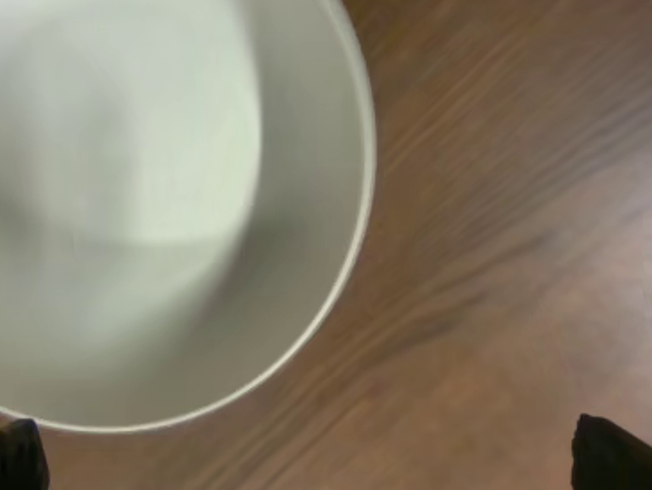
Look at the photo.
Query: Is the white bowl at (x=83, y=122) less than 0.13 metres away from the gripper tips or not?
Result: No.
